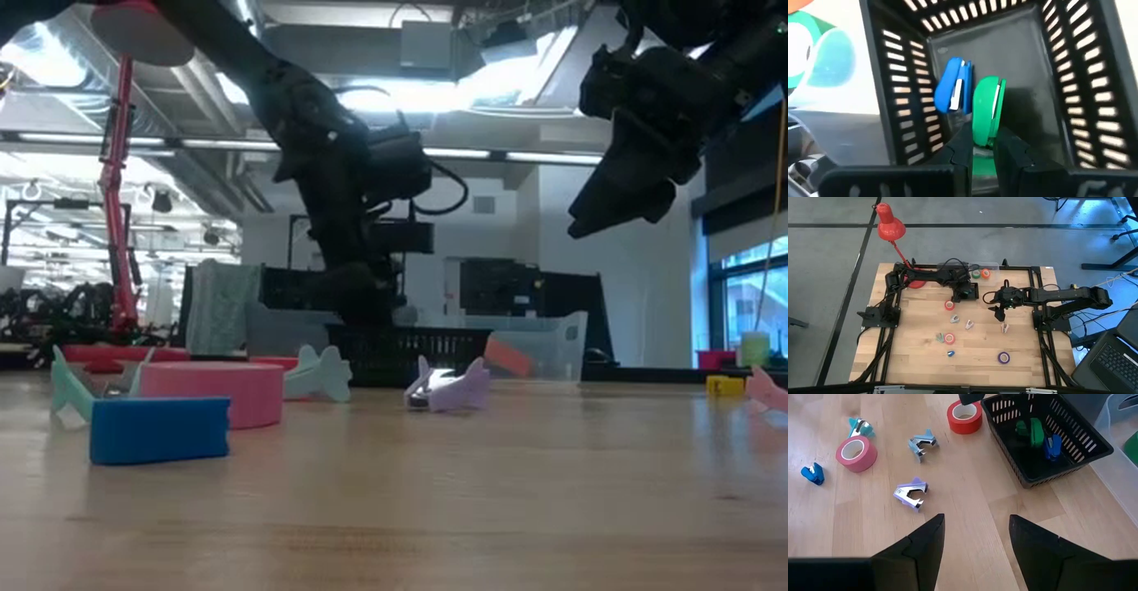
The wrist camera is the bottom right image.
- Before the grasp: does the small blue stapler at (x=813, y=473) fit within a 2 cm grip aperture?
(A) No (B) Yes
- A
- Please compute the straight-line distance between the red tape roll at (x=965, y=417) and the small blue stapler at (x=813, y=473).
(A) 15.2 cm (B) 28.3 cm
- B
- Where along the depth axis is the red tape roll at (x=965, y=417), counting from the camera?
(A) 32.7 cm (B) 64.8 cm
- A
